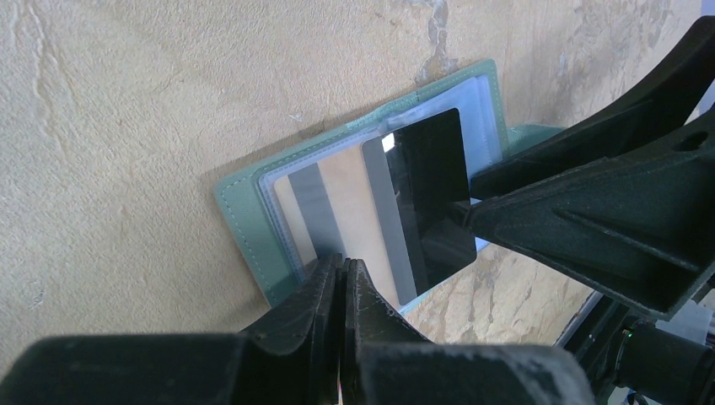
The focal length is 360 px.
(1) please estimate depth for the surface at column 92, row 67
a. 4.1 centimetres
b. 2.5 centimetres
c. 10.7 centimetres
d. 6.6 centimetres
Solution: c
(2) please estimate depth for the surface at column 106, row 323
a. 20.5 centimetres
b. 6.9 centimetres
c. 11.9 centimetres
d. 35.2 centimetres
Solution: c
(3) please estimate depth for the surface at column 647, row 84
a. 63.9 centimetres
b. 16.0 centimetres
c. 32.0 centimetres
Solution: b
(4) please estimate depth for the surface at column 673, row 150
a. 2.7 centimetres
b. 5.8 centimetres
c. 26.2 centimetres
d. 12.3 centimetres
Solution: d
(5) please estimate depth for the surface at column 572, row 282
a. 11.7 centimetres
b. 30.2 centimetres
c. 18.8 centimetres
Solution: b
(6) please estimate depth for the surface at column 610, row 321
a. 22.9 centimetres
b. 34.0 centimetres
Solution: b
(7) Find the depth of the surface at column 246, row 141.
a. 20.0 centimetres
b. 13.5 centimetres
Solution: b
